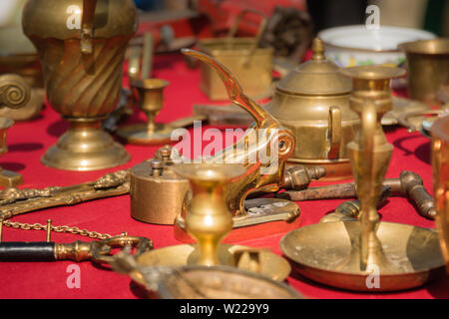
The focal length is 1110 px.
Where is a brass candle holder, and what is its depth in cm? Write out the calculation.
Pixel: (366, 235)
Edges: (364, 289), (372, 66)
Apparent size = √((372 − 364)² + (289 − 66)²) = 223 px
True size ≈ 17.5 cm
Depth = focal length × true size / apparent size = 1110 × 17.5 / 223 = 87.1 cm
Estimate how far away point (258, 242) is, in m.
0.986
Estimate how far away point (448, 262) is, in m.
0.840
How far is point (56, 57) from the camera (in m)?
1.176
